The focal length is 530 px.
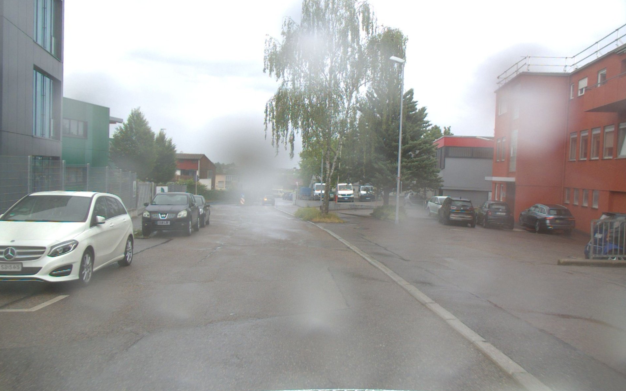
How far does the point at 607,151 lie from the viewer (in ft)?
94.4

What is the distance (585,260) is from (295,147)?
21.9 m

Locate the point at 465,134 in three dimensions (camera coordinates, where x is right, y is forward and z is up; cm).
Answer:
(1379, 4797, 528)

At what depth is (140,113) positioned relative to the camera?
50.5 m

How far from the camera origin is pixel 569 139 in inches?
1344

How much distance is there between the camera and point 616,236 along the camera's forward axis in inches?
532

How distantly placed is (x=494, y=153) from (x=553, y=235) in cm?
1483

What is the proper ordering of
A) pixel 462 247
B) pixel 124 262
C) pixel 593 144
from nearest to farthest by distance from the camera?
pixel 124 262 < pixel 462 247 < pixel 593 144

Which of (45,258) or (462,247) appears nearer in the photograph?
(45,258)

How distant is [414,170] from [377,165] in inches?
92.1

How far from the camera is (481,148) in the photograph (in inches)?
1877

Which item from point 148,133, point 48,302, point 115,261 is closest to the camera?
point 48,302

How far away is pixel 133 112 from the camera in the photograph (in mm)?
50296

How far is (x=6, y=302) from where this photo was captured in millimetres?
8018

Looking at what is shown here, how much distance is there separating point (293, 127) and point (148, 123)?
22.8 metres

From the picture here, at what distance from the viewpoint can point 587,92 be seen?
27039 mm

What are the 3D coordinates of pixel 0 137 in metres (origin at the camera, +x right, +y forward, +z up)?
(-12.13, 20.81, 2.13)

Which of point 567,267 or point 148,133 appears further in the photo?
point 148,133

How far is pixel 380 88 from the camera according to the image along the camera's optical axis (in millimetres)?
32581

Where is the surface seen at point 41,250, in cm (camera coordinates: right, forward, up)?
(-408, 804, -79)

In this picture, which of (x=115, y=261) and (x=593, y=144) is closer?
(x=115, y=261)

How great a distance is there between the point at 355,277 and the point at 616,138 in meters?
23.0

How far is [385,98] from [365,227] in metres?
7.75
